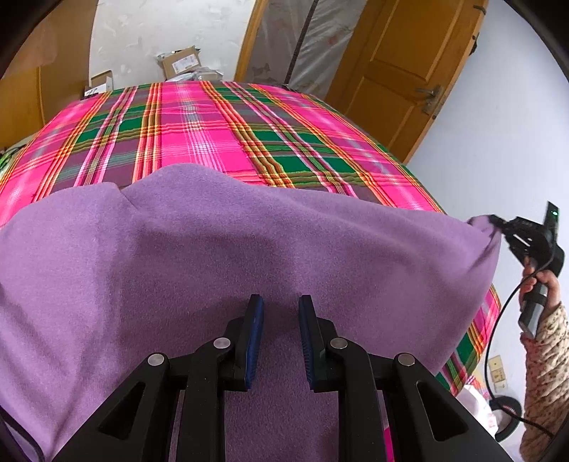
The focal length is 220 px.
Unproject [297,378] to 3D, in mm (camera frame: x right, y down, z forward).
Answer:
(8, 74, 106)

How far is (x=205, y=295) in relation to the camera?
11.3 centimetres

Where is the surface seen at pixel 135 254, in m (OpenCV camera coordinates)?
(-0.085, 0.006, 0.105)

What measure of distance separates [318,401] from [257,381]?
0.04m

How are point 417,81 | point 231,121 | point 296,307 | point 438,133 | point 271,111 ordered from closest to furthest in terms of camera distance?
point 296,307
point 231,121
point 271,111
point 417,81
point 438,133

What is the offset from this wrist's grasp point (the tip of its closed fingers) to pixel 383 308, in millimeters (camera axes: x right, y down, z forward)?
(74, 13, 14)

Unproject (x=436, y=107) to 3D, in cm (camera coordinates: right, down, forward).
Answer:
(74.1, -66.4, 71.2)

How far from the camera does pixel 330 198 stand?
0.18 meters

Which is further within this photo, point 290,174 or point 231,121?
point 231,121

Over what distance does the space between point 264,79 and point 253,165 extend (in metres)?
1.61

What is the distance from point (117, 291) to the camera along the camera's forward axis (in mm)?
92

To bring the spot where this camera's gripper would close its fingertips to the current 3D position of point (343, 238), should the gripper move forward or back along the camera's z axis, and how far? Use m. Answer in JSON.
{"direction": "forward", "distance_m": 0.031}

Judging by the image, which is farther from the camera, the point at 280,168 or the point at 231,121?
the point at 231,121

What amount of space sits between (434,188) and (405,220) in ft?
3.96

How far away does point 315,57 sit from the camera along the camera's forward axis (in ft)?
4.09

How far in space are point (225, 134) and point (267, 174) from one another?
100 millimetres

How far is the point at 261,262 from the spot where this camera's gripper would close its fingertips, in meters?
0.03

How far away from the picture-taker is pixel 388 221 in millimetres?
192

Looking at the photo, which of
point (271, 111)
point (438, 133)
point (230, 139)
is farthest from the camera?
point (438, 133)

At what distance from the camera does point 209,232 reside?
12.8 centimetres

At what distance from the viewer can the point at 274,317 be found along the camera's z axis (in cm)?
12.1

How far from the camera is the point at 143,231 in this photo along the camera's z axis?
0.11 metres

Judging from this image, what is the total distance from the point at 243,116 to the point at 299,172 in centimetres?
17.1

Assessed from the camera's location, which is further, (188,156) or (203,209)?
(188,156)

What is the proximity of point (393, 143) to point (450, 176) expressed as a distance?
39.4 cm

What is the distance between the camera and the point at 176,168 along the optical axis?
0.13 m

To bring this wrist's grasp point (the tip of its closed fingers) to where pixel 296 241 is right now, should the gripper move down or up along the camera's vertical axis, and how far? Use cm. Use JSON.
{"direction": "up", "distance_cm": 3.7}
